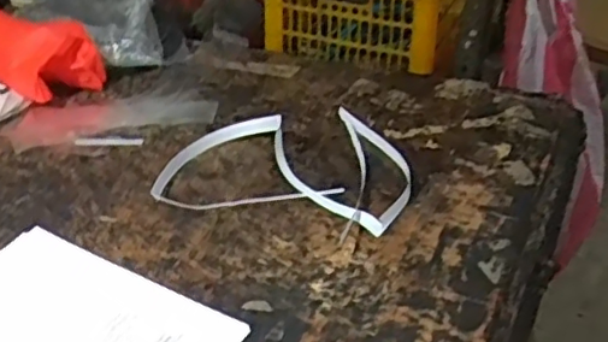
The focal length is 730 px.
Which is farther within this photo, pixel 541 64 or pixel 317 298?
pixel 541 64

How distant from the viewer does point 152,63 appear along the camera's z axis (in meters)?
1.005

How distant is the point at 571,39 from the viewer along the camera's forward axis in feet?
3.284

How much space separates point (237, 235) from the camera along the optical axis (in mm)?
745

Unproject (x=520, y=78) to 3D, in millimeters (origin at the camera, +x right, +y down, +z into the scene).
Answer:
(298, -127, 1006)

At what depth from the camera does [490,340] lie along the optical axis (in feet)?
2.036

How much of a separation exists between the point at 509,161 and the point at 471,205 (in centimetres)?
8.7

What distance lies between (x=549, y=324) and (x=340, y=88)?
2.882 ft

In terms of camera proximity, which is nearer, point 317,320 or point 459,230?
point 317,320

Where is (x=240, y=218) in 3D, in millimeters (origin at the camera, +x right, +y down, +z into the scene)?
(-67, 50, 766)

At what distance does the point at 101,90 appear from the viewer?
3.300 ft

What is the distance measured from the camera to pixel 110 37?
1.002 metres

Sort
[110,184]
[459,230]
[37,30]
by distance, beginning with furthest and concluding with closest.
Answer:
[37,30] → [110,184] → [459,230]

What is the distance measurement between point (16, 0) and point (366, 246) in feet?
2.994

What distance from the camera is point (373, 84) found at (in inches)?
38.12

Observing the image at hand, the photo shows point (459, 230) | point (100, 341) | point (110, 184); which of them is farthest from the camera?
point (110, 184)

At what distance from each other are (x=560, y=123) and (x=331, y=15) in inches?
15.66

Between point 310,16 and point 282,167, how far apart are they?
15.07 inches

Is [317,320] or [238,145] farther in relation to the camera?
[238,145]

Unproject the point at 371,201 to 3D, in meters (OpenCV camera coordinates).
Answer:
(0.073, 0.033, 0.791)

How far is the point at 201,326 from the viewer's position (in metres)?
0.642

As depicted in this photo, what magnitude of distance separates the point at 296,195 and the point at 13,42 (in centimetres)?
46.3

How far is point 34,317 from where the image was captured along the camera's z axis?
0.665 m
